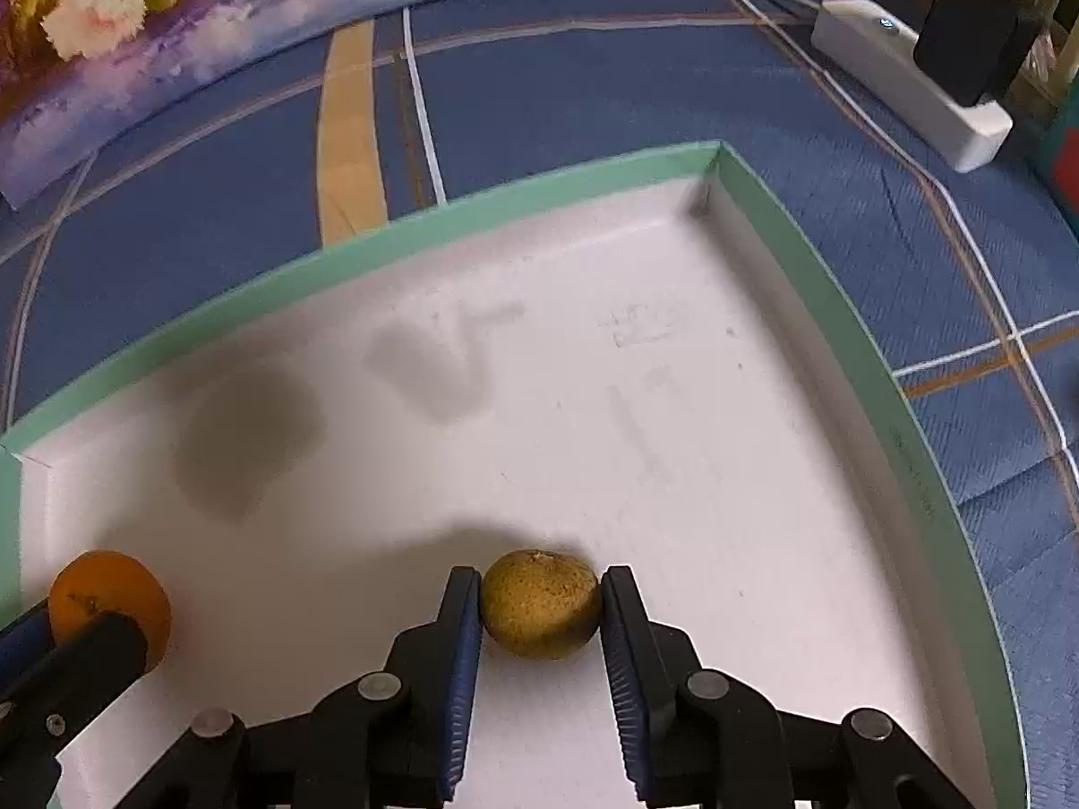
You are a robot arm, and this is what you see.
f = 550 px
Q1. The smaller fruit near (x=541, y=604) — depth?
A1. Roughly 4.3 in.

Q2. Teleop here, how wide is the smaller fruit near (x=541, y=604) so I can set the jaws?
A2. roughly 1.0 in

